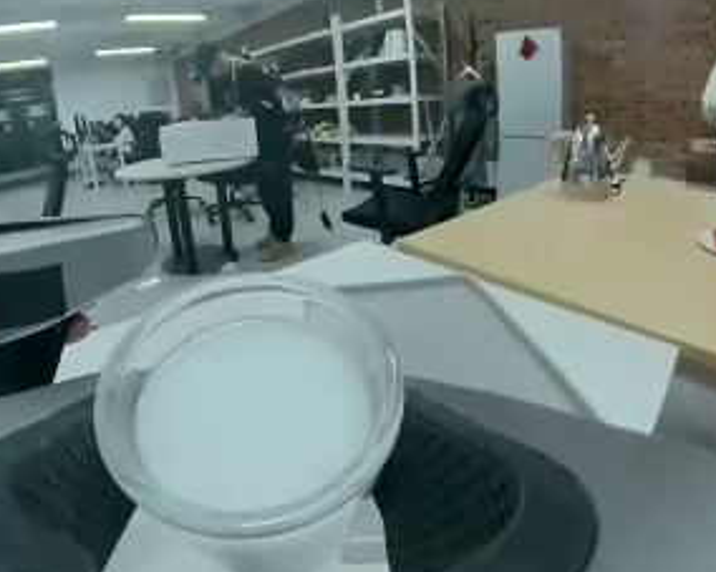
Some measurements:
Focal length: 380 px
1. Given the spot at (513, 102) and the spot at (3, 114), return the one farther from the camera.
spot at (3, 114)
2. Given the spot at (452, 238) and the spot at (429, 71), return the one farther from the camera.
spot at (429, 71)
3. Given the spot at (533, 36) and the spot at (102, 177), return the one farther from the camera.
spot at (102, 177)
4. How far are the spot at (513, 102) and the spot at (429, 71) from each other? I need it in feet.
4.0
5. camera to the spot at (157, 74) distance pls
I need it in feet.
15.4
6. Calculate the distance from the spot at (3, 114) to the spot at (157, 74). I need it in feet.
9.5
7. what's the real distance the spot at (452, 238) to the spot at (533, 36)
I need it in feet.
8.5
